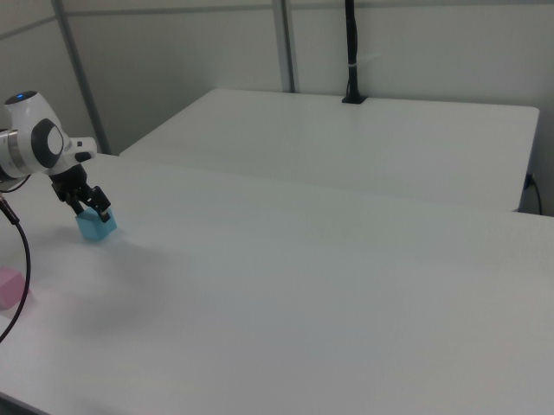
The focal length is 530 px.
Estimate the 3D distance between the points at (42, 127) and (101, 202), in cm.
25.9
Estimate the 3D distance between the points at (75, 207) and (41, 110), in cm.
30.9
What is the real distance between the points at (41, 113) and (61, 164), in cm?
12.6
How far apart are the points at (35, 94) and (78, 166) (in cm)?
18.8
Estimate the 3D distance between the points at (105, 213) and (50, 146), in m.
0.263
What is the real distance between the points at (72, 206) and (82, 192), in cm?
10.2
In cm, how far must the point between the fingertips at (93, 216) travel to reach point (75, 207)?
4.9
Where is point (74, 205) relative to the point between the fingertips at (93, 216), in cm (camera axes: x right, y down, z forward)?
-4.5, -2.8, -0.1
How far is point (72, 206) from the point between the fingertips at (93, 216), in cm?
5.6
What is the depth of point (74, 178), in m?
1.201
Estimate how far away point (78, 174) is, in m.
1.206
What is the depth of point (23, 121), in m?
1.047
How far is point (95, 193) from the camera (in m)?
1.220
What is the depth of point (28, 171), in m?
1.054
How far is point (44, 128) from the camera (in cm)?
105.6
